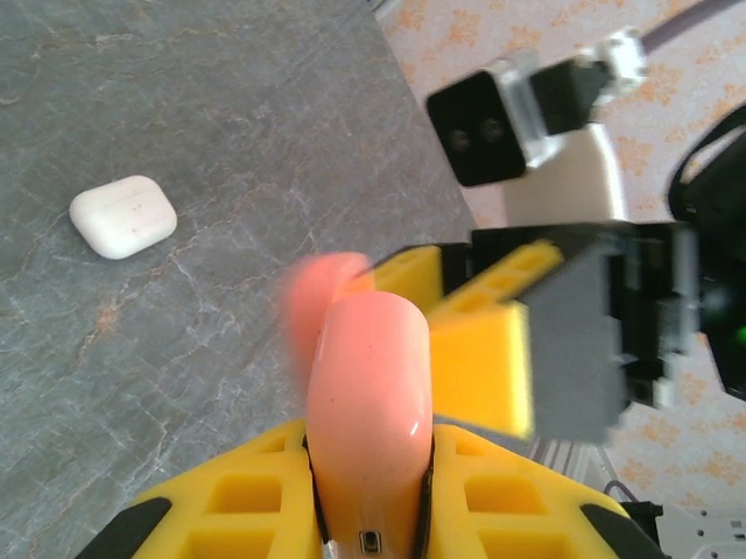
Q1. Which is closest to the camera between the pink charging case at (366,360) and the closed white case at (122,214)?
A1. pink charging case

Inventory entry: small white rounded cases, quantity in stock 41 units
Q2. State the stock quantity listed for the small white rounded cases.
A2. The listed stock quantity is 41 units.

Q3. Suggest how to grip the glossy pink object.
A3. Gently, by its sides

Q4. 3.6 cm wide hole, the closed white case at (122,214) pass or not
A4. Nope

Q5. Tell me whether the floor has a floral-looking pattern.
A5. Yes, the floor has an orange floral-looking pattern.

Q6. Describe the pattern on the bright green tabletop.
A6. The tabletop is grey rather than green, with a veined, marble-like pattern.

